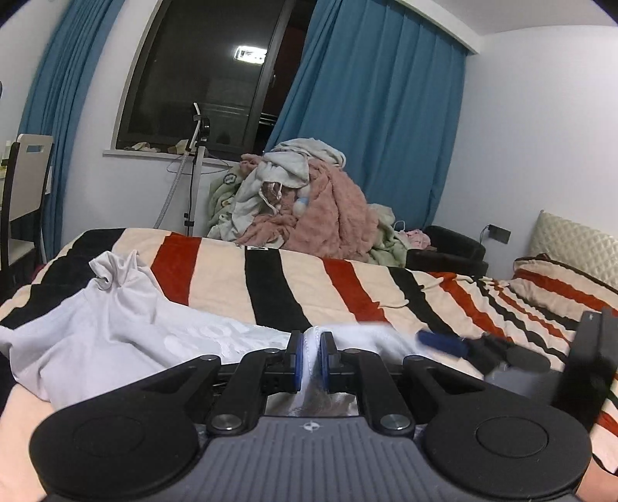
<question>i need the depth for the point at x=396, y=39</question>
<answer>1.55m</answer>
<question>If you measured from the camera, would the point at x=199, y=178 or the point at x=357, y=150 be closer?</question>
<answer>the point at x=199, y=178</answer>
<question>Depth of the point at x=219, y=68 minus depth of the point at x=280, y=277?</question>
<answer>0.86m</answer>
